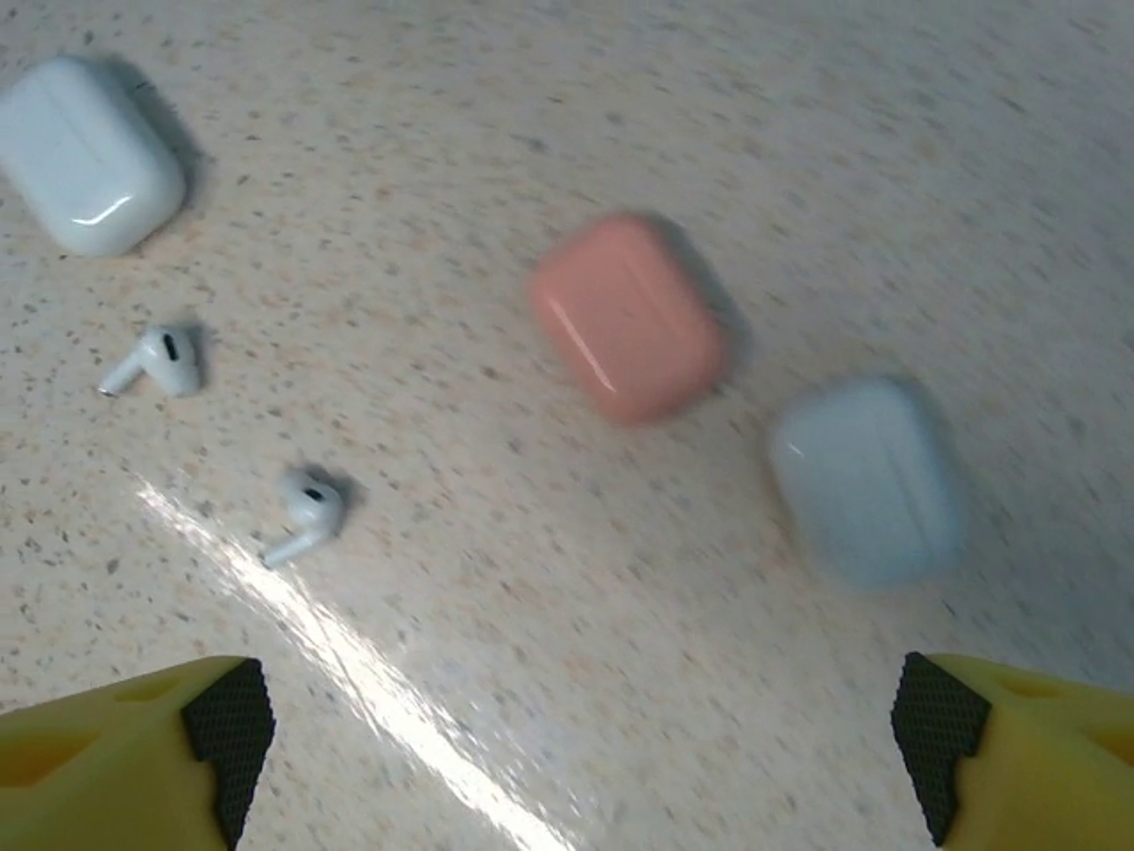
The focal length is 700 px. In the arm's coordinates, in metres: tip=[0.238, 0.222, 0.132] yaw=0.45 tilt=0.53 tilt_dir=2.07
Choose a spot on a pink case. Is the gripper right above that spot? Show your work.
Pink case: pixel (629, 318)
Where the gripper would land: (589, 574)
Offset right in the picture ≈ 0.012 m
Offset up in the picture ≈ 0.074 m
Picture right, in the arm's axes = (cos(yaw), sin(yaw)) = (cos(0.45), sin(0.45)) = (0.900, 0.435)
Picture up, in the arm's axes = (-sin(yaw), cos(yaw)) = (-0.435, 0.900)
Move = offset right * picture right + offset up * picture up = 0.012 * (0.900, 0.435) + 0.074 * (-0.435, 0.900) = (-0.021, 0.072) m
Goal = tip + move = (0.238, 0.222) + (-0.021, 0.072) = (0.217, 0.294) m
Distance to move = sqrt((-0.021)^2 + 0.072^2) = 0.075 m
Lined up (within 0.02 m)? 0.075 >= 0.02, so no
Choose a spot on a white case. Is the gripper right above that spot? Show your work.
White case: pixel (87, 155)
Where the gripper would land: (589, 574)
Offset right in the picture ≈ -0.151 m
Offset up in the picture ≈ 0.127 m
Picture right, in the arm's axes = (cos(yaw), sin(yaw)) = (cos(0.45), sin(0.45)) = (0.900, 0.435)
Picture up, in the arm's axes = (-sin(yaw), cos(yaw)) = (-0.435, 0.900)
Move = offset right * picture right + offset up * picture up = -0.151 * (0.900, 0.435) + 0.127 * (-0.435, 0.900) = (-0.191, 0.049) m
Goal = tip + move = (0.238, 0.222) + (-0.191, 0.049) = (0.047, 0.271) m
Distance to move = sqrt((-0.191)^2 + 0.049^2) = 0.197 m
Lined up (within 0.02 m)? 0.197 >= 0.02, so no
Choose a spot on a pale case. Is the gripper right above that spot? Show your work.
Pale case: pixel (869, 481)
Where the gripper would land: (589, 574)
Offset right in the picture ≈ 0.078 m
Offset up in the picture ≈ 0.028 m
Picture right, in the arm's axes = (cos(yaw), sin(yaw)) = (cos(0.45), sin(0.45)) = (0.900, 0.435)
Picture up, in the arm's axes = (-sin(yaw), cos(yaw)) = (-0.435, 0.900)
Move = offset right * picture right + offset up * picture up = 0.078 * (0.900, 0.435) + 0.028 * (-0.435, 0.900) = (0.058, 0.059) m
Goal = tip + move = (0.238, 0.222) + (0.058, 0.059) = (0.296, 0.281) m
Distance to move = sqrt(0.058^2 + 0.059^2) = 0.083 m
Lined up (within 0.02 m)? 0.083 >= 0.02, so no
